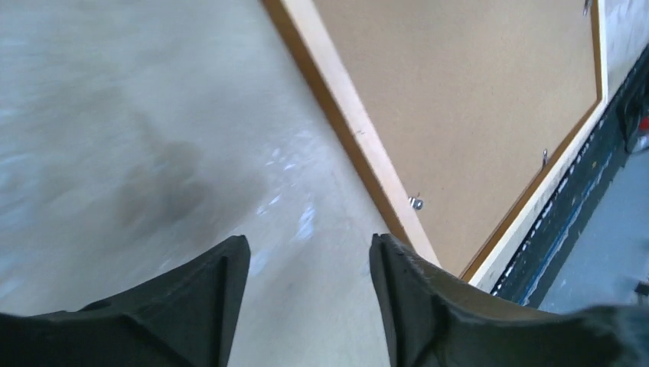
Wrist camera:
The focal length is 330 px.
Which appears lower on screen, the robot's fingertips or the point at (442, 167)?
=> the robot's fingertips
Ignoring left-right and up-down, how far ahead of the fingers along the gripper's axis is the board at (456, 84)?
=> approx. 14.9 cm
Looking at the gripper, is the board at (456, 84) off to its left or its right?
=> right
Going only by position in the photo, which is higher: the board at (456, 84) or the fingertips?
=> the board at (456, 84)
